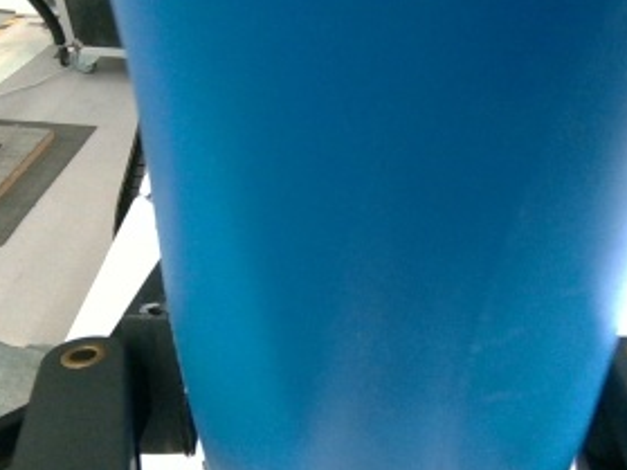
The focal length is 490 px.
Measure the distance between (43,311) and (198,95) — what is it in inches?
46.24

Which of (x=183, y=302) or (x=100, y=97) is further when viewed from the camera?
(x=100, y=97)

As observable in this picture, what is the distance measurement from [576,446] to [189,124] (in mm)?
67

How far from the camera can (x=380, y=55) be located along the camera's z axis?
35 millimetres

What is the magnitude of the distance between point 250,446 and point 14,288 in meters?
1.233

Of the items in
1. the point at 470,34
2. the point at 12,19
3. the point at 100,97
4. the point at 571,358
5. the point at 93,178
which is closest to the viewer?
the point at 470,34

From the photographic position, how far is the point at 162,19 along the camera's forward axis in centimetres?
3.8

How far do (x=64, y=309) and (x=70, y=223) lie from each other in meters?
0.295

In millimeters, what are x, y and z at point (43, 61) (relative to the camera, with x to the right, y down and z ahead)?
(-1138, -731, 2000)

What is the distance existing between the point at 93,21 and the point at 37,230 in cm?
92.6

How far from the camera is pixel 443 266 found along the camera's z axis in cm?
4.4

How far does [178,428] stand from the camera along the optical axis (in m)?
0.077

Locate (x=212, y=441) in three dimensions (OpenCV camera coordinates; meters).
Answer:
(-0.014, 0.029, 0.067)

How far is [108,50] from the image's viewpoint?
1.803m

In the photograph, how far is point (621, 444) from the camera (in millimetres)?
65

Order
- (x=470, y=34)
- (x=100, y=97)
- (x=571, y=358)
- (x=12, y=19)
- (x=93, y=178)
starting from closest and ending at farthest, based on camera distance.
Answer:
(x=470, y=34) → (x=571, y=358) → (x=93, y=178) → (x=100, y=97) → (x=12, y=19)

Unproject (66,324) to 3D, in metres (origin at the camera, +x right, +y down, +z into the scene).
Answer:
(-0.534, 0.194, 1.023)

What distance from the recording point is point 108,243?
120.7cm

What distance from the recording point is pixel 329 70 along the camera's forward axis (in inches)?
1.43

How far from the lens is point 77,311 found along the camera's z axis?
105.1cm

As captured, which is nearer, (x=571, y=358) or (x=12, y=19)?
(x=571, y=358)

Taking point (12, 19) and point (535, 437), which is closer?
point (535, 437)
